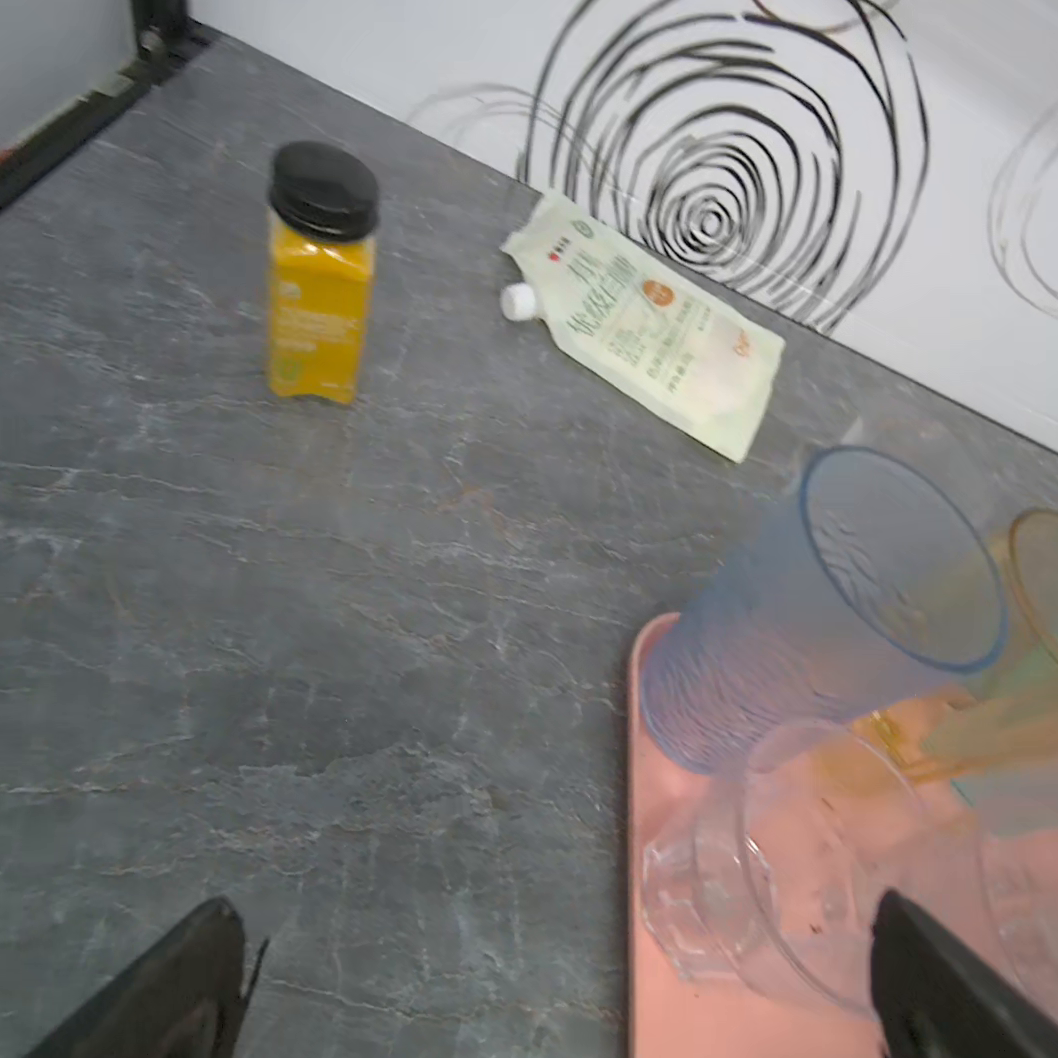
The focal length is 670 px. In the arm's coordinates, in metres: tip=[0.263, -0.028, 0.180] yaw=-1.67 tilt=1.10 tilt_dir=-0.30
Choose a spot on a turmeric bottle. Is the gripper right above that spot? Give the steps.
Turmeric bottle: at (322, 194)
Spot straight below the gripper: (363, 993)
Error right in the image ≈ -0.071 m
Error up in the image ≈ 0.245 m
Image right, in the arm's axes = (cos(yaw), sin(yaw)) = (cos(-1.67), sin(-1.67)) = (-0.099, -0.995)
Image up, in the arm's axes = (-sin(yaw), cos(yaw)) = (0.995, -0.099)
Move = error right * image right + error up * image up = -0.071 * (-0.099, -0.995) + 0.245 * (0.995, -0.099) = (0.251, 0.046) m
Target = tip + move = (0.263, -0.028) + (0.251, 0.046) = (0.514, 0.018) m
Distance to move = sqrt(0.251^2 + 0.046^2) = 0.255 m
Lined up (within 0.02 m)? 0.255 >= 0.02, so no
